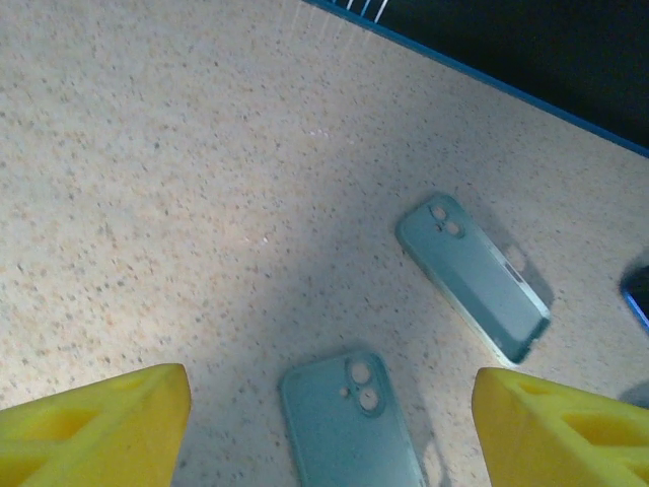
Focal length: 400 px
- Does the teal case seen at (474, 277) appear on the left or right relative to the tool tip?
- right
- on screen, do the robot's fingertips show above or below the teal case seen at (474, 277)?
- below
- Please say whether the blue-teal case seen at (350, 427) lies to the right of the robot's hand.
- yes
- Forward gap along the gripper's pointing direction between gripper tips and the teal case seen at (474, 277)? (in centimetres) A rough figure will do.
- 23 cm
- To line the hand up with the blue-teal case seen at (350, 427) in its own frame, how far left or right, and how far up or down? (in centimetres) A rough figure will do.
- right 1 cm, down 15 cm
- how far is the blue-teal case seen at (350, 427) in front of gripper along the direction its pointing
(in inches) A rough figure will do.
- 4 in
